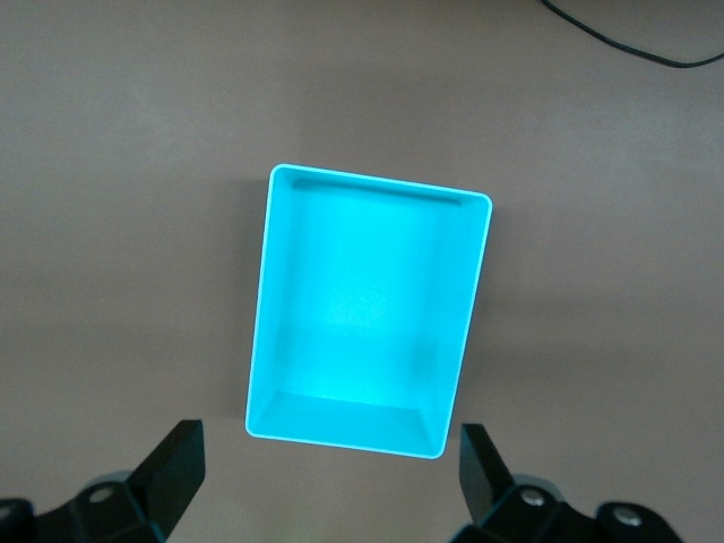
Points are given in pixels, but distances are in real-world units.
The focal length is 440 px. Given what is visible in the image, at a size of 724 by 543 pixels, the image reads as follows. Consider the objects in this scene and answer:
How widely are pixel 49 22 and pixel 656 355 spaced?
2.925 ft

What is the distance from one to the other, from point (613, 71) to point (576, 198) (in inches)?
6.25

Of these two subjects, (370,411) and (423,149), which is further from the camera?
(370,411)

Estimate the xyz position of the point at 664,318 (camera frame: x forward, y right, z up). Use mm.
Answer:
(593, 410, -62)

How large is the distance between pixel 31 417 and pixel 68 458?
0.08m

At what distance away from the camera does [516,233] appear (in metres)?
0.57

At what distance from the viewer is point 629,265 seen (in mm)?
579

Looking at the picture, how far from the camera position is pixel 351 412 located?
0.58 m

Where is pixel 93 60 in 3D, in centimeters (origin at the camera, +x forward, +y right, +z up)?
(53.0, -33.2, 26.0)

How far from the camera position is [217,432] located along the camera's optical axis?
24.40 inches

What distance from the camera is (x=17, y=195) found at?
0.56 metres

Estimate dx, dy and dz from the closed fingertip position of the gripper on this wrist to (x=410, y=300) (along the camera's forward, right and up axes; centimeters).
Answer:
(41.7, 7.1, 2.4)

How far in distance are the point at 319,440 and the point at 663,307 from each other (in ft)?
1.61

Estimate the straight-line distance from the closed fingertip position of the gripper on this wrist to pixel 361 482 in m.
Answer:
0.53

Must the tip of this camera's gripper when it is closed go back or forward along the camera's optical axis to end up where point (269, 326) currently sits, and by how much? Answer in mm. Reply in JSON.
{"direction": "forward", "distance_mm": 358}

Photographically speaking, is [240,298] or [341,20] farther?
[240,298]

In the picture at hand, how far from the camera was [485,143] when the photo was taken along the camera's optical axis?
1.806 feet

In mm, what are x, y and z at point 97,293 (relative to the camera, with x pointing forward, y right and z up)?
(582, -358, -27)

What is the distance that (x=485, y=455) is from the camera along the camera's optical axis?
12.4 cm

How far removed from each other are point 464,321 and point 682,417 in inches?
16.21

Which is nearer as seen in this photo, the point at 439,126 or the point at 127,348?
the point at 439,126

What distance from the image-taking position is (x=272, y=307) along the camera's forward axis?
52.2cm

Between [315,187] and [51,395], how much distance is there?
472 millimetres

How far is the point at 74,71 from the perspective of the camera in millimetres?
532

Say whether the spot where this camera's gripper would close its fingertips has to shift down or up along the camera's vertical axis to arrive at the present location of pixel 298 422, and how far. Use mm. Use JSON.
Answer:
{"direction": "down", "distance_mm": 124}
